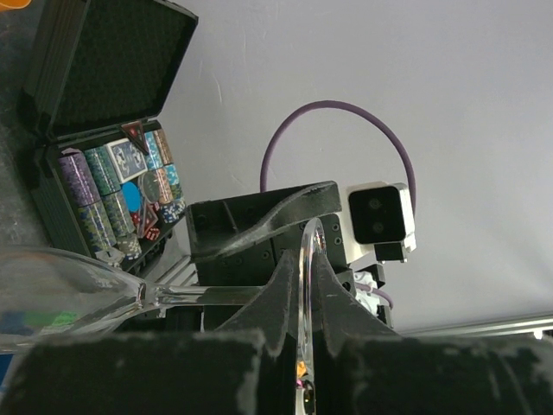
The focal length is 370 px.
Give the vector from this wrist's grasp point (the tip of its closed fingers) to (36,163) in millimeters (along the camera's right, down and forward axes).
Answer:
(-309, -73, 343)

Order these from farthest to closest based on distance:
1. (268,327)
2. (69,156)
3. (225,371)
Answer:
(69,156), (268,327), (225,371)

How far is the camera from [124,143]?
0.640 metres

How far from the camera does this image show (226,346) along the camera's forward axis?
3.3 centimetres

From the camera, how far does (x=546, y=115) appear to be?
74.2 centimetres

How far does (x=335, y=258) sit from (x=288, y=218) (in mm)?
66

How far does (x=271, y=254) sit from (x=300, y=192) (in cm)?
4.3

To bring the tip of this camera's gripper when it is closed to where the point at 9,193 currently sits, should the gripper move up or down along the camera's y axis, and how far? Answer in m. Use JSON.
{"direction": "up", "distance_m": 0.036}

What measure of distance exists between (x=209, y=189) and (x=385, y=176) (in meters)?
0.412

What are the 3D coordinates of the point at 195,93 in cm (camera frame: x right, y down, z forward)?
(-17.8, -25.4, 85.6)

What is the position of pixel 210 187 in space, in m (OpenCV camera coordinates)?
(-0.153, -0.048, 0.899)

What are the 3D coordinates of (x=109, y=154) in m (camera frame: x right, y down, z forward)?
(-0.254, -0.081, 0.598)

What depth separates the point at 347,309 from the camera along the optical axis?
8.5 centimetres

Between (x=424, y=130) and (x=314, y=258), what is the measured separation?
2.485 feet

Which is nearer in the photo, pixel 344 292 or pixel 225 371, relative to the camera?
pixel 225 371

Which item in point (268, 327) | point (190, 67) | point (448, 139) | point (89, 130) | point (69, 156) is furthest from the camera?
point (190, 67)

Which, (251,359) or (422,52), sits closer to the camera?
(251,359)

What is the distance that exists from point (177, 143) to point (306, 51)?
0.357 m

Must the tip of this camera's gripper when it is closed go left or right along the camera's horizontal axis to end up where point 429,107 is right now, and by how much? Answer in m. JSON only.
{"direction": "right", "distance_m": 0.319}

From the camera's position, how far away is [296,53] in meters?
0.803

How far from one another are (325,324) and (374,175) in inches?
31.21

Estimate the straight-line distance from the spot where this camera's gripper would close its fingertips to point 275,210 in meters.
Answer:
0.069

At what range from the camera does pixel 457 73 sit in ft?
2.482

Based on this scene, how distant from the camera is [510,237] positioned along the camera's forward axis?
81.2 cm

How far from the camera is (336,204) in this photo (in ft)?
0.826

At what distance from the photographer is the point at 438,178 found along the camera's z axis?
811 millimetres
